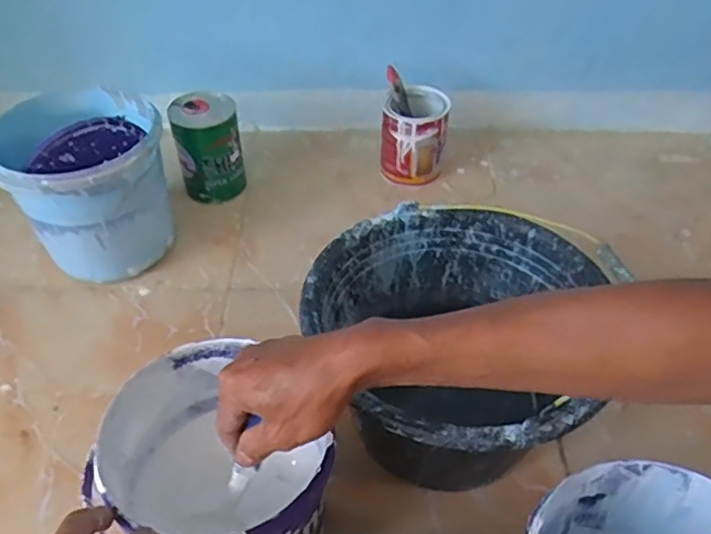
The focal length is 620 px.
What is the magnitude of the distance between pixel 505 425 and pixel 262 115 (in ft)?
2.786

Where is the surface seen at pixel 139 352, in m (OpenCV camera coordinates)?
(-0.270, 0.108, 0.772)

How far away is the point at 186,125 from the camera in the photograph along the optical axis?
35.75 inches

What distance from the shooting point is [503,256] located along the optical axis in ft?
2.318

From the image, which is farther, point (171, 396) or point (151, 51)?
point (151, 51)

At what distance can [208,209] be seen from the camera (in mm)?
976

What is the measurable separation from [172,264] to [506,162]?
56.5cm

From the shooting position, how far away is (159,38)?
43.17 inches

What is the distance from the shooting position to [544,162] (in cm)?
104.3

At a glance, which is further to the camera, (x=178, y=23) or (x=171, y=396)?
(x=178, y=23)

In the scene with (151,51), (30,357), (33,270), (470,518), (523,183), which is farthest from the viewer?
(151,51)

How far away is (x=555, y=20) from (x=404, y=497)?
2.370 ft

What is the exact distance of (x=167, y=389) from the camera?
1.843ft

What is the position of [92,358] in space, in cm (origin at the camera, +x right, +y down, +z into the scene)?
(-32.9, 11.5, 76.9)

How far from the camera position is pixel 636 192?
1015 millimetres

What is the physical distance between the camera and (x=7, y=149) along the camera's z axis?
0.784m

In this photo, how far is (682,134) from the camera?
1.134m

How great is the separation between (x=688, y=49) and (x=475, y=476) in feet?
2.357

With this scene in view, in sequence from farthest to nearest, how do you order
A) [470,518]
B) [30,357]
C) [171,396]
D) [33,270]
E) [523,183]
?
[523,183]
[33,270]
[30,357]
[470,518]
[171,396]

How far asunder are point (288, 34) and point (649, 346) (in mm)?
880

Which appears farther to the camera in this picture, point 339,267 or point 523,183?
point 523,183

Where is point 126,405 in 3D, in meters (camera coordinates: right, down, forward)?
(-0.195, 0.117, 0.521)

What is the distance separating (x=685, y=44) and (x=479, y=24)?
0.980 feet
